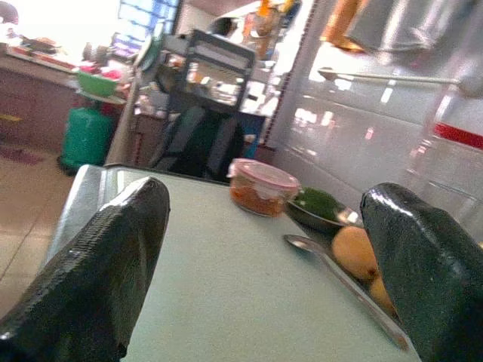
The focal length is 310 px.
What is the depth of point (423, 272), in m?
0.070
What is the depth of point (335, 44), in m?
1.134
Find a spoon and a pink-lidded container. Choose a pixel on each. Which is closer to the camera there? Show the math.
Spoon: pixel (339, 271), depth: about 34.0 cm
Pink-lidded container: pixel (259, 185), depth: about 43.6 cm
Compare the depths: 34.0 < 43.6
Closer: spoon
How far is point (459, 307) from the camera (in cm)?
6.1
